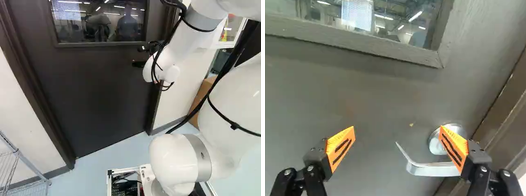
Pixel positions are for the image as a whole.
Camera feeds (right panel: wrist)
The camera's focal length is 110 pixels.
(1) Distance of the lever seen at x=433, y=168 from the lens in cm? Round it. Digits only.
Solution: 17
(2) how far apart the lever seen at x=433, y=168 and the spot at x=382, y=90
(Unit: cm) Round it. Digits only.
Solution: 15
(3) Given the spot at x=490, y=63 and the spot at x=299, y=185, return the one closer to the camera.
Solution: spot at x=299, y=185
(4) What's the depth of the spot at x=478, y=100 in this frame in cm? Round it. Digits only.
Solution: 22
